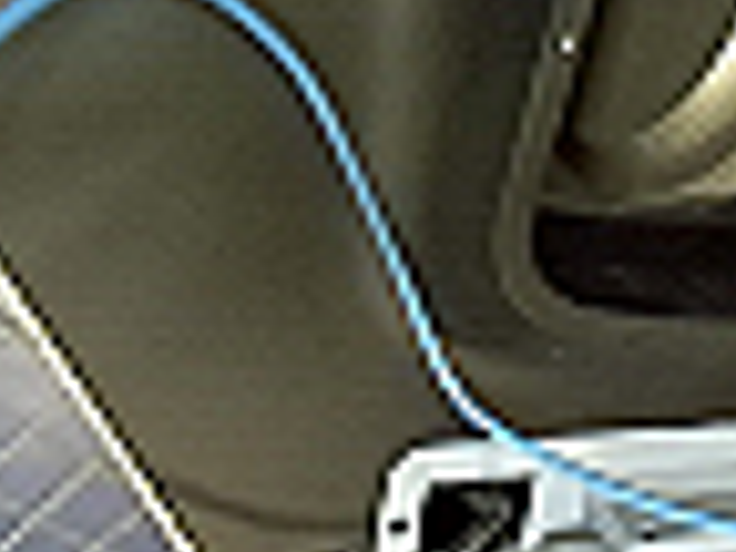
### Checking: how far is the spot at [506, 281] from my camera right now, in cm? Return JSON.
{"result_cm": 24.4}

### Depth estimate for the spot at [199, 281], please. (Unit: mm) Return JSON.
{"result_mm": 244}

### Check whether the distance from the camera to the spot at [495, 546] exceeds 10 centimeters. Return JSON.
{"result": true}

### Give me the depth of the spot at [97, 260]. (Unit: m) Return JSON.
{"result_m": 0.234}

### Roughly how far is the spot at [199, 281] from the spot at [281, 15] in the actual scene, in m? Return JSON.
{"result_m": 0.071}

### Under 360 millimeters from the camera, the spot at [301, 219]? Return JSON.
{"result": true}

